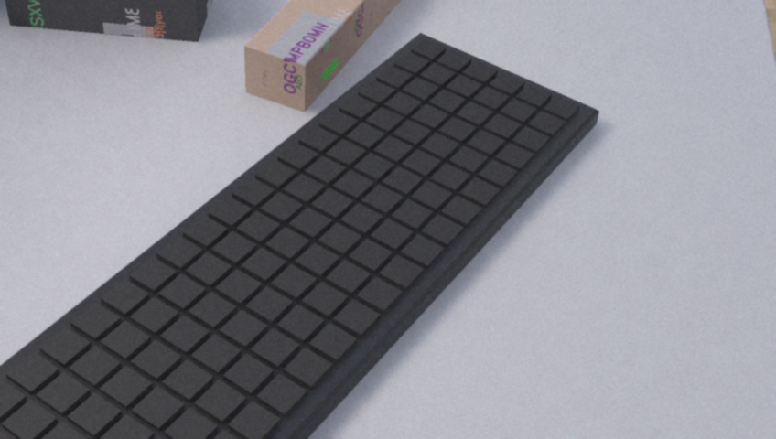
Is the spot at pixel (30, 92) nearer to the camera than the keyboard at (300, 262), or the other way round?
the keyboard at (300, 262)
What distance separates the spot at pixel (462, 212) from the keyboard at (300, 262), in inches? A rough figure will do.
around 4 in
Compute the depth of the spot at pixel (433, 190) in camera coordinates. Give it in inches. A rough figure will do.
around 23 in
Quick one: depth of the spot at pixel (717, 341), in inches? A rough figure will do.
around 21 in
Farther one, the spot at pixel (37, 382) or the spot at pixel (758, 284)?
the spot at pixel (758, 284)
how about the spot at pixel (425, 82), is it farther than 20 in from the camera
yes
how far away is the spot at pixel (462, 212) from the camera in this shot
Give it in inches. A rough figure will do.
around 23 in
